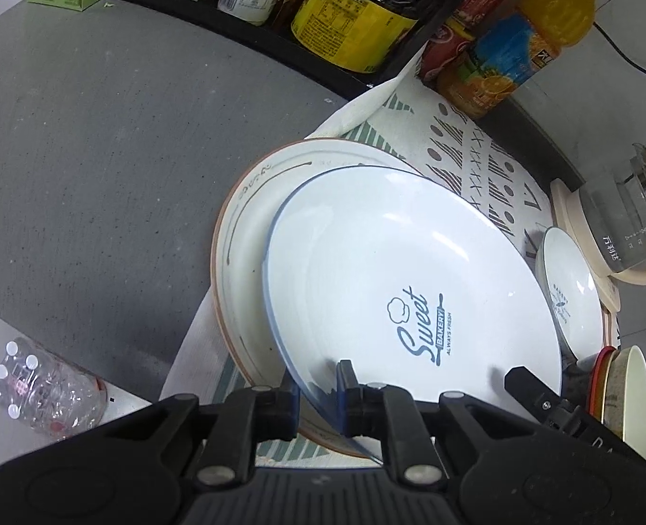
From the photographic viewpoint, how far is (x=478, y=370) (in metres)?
0.208

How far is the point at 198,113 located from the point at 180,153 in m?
0.042

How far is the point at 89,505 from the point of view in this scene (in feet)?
0.131

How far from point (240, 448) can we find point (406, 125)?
13.51 inches

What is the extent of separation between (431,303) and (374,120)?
0.193m

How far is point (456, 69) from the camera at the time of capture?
15.17 inches

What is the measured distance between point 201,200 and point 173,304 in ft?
0.232

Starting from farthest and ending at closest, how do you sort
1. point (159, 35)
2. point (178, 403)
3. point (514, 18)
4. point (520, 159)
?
point (520, 159) → point (514, 18) → point (159, 35) → point (178, 403)

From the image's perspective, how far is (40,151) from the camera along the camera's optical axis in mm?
174

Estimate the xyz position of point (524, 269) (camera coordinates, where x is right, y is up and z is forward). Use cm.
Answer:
(15.0, -0.3, 23.4)

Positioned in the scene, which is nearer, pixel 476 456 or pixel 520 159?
pixel 476 456

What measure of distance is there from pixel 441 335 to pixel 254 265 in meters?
0.123

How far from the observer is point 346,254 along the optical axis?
20.4 cm

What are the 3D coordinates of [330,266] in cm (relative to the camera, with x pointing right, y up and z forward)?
(0.4, -0.2, 19.5)

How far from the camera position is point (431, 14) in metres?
0.227

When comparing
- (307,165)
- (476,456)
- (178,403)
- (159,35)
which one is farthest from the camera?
(159,35)

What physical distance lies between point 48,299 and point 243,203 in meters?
0.125

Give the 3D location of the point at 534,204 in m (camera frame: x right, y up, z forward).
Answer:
(0.290, 0.085, 0.422)

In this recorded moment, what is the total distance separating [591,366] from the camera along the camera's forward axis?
246 mm

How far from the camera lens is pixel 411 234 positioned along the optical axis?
0.232 metres

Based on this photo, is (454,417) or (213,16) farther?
(213,16)

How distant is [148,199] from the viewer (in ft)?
0.658

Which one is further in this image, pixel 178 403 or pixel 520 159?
pixel 520 159
